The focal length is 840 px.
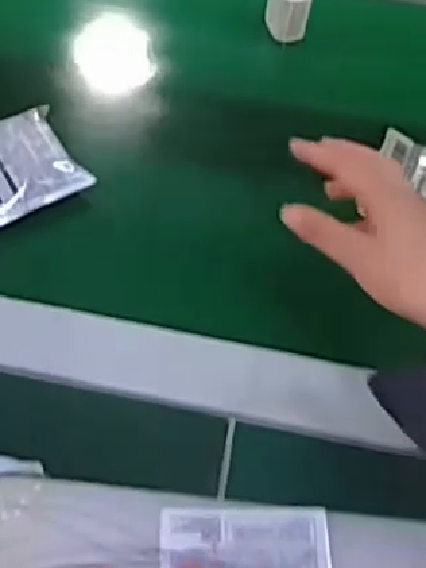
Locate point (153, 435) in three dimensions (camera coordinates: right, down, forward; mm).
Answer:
(-40, 98, 557)

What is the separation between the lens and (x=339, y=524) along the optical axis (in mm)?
504

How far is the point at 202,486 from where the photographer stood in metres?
0.54

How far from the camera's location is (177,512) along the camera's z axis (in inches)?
20.09

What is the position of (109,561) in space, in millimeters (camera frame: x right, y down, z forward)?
(-60, 159, 493)

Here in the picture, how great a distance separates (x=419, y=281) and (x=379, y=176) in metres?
0.07

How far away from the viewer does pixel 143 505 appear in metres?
0.51

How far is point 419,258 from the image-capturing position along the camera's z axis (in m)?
0.48

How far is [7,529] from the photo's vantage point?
1.614ft

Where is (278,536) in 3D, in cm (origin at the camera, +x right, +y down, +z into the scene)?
(3.7, 14.6, 50.7)

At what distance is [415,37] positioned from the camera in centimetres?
121.7

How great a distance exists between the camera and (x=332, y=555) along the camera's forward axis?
49.9cm

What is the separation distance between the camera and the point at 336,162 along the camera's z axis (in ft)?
1.72
